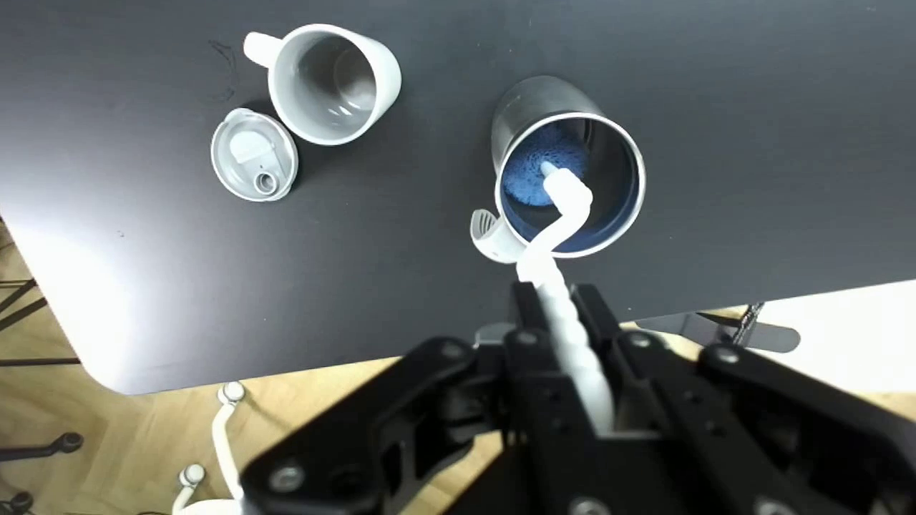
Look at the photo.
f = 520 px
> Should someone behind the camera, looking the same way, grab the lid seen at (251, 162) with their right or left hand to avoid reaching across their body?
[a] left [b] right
a
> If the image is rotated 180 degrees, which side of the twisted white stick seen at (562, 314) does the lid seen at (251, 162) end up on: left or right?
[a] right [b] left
a
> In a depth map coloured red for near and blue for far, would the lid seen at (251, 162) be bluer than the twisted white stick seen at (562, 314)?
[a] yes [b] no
a
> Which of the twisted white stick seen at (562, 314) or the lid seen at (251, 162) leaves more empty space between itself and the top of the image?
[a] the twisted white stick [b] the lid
a
